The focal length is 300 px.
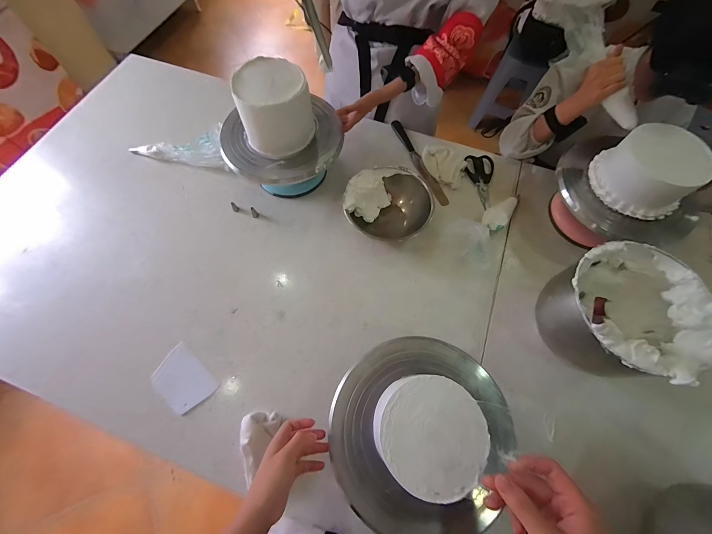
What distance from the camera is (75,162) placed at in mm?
881

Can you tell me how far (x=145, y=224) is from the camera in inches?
30.32

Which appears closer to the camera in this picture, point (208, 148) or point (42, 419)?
point (208, 148)

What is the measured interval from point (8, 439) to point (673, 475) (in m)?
1.960

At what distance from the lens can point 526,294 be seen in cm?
71.9

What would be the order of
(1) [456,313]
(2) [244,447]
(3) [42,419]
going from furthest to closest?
(3) [42,419]
(1) [456,313]
(2) [244,447]

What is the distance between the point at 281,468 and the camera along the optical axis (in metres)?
0.395

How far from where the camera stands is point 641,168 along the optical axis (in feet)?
1.944

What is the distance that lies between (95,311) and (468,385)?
2.633 ft

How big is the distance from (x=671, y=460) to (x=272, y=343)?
827 mm

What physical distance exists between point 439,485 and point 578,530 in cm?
15.5

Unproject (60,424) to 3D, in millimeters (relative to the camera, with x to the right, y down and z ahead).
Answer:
(-1139, 608, 1157)

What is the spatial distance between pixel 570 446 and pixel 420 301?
0.389m

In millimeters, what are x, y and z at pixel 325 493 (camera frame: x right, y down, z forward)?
(-55, 411, 543)

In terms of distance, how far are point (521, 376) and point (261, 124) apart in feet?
2.469

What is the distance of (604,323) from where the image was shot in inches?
17.54

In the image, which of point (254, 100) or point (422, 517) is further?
point (254, 100)

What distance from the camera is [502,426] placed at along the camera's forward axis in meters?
0.484

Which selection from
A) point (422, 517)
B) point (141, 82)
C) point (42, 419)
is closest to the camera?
point (422, 517)

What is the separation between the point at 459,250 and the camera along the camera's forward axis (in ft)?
2.363

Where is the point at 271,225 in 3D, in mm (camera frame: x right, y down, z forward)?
(-224, -109, 793)

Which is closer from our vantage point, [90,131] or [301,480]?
[301,480]

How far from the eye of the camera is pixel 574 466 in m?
0.562
